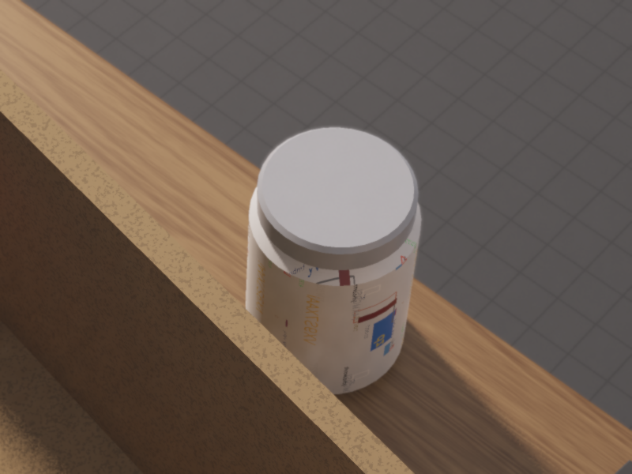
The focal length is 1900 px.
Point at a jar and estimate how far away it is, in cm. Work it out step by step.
Position in the image: (334, 253)
Opposite edges: (248, 246), (413, 272)
Span in the image = √((413 − 248)² + (272 − 246)²) = 167 px
True span ≈ 7.1 cm
Distance = focal length × true span ÷ span in the image = 1900 × 7.1 ÷ 167 = 80.8 cm
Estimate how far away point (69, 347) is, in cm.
81.0
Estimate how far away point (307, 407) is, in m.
0.650
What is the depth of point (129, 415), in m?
0.795
